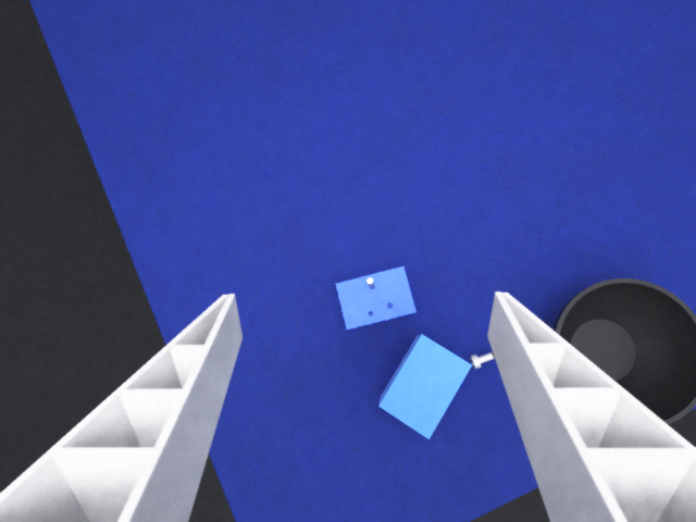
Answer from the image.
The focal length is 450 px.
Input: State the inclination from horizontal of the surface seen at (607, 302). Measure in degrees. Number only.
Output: 52
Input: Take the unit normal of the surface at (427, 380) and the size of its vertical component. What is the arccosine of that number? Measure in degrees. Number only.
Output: 0
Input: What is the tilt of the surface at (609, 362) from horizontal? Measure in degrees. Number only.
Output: 0
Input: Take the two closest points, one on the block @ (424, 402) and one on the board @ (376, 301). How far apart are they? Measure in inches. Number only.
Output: 0.7
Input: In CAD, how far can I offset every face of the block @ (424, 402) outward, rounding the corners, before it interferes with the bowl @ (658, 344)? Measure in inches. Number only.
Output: 2.4
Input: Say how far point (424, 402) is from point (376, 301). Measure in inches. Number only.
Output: 3.9
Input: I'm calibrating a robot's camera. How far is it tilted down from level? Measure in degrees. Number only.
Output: 78
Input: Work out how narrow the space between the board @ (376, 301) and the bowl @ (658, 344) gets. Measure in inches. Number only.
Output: 4.1
